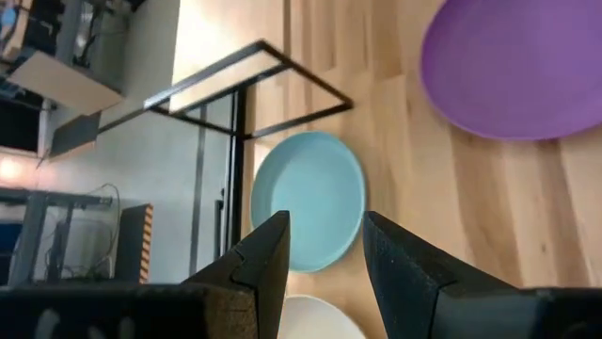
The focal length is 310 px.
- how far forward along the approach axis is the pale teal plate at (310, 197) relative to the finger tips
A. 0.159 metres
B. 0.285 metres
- B
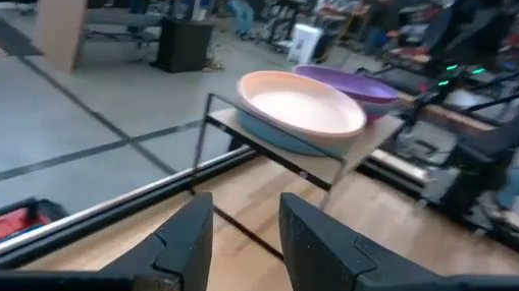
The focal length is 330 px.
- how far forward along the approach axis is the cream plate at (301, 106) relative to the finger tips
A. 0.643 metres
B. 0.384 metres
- B
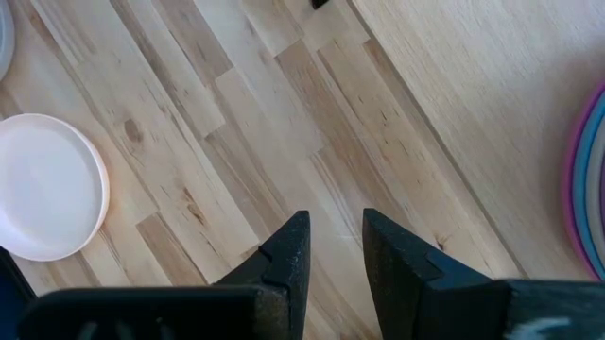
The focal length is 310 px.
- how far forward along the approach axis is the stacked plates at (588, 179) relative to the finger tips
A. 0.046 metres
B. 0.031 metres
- A
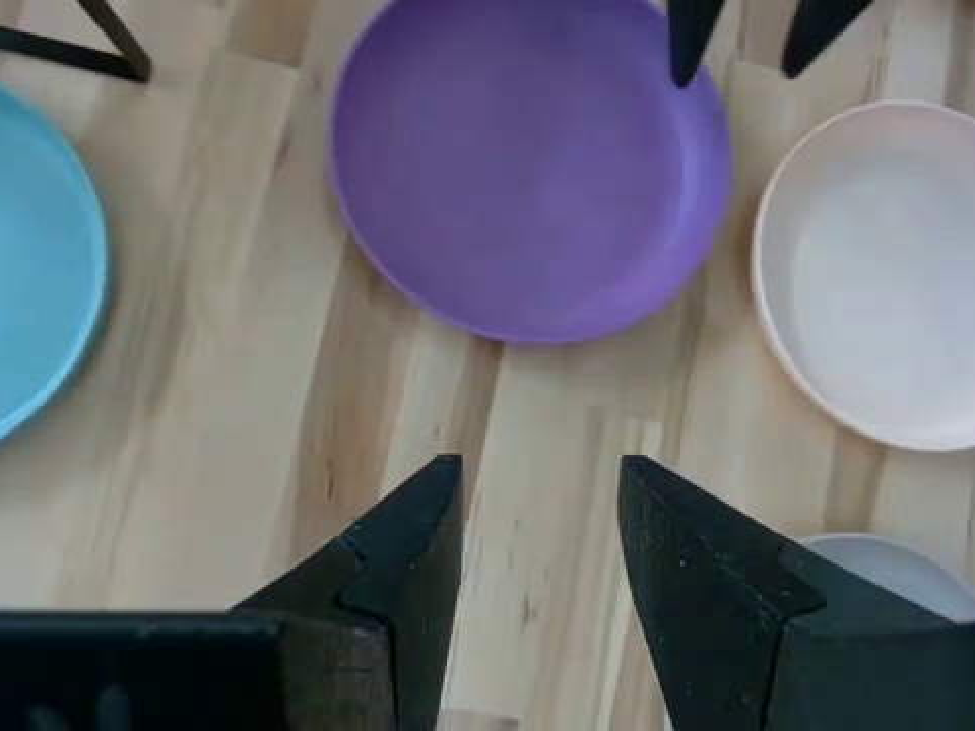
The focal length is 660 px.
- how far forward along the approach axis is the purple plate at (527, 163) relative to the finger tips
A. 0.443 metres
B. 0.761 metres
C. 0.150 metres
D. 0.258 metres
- D
